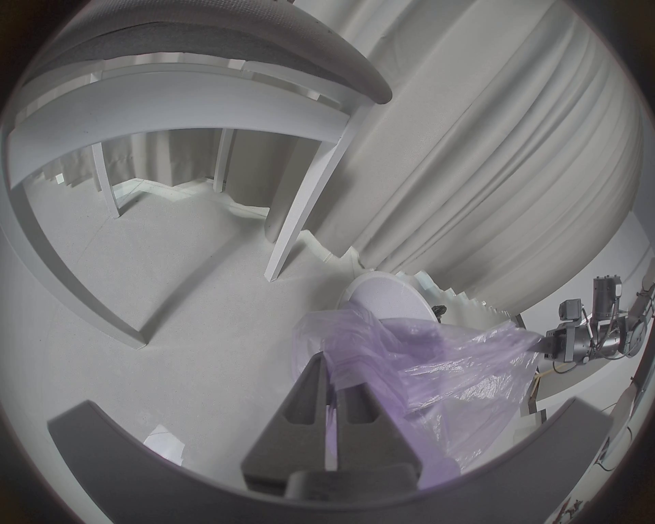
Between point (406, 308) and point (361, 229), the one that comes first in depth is point (406, 308).
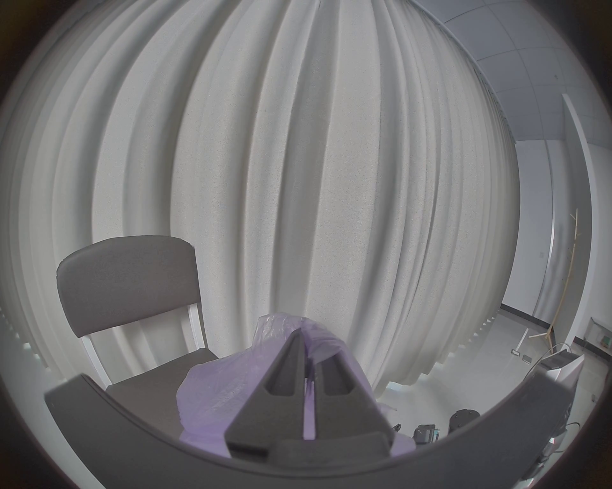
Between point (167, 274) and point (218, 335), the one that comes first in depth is point (167, 274).
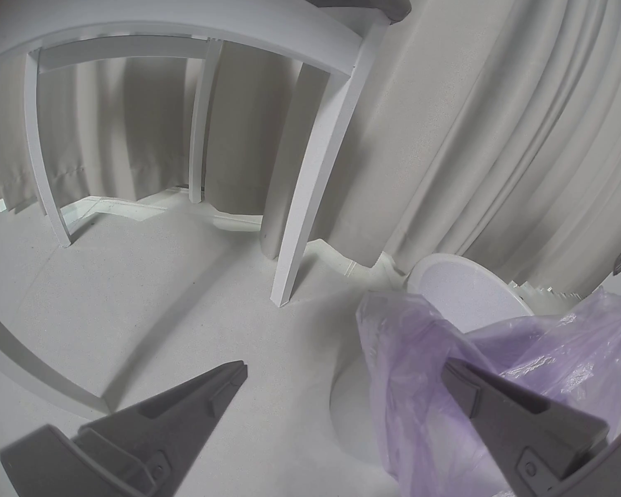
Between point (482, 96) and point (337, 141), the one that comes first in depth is point (337, 141).
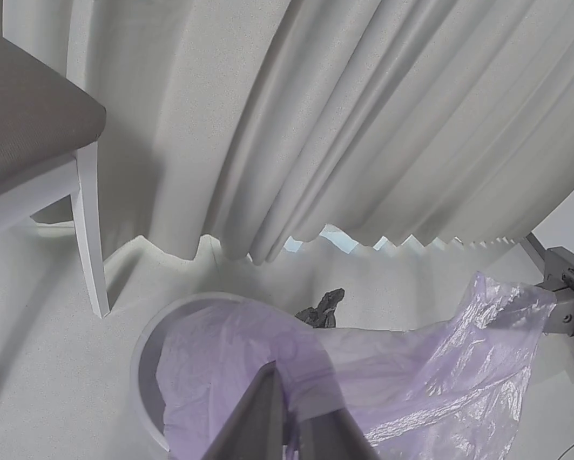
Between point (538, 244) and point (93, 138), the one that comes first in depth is point (93, 138).
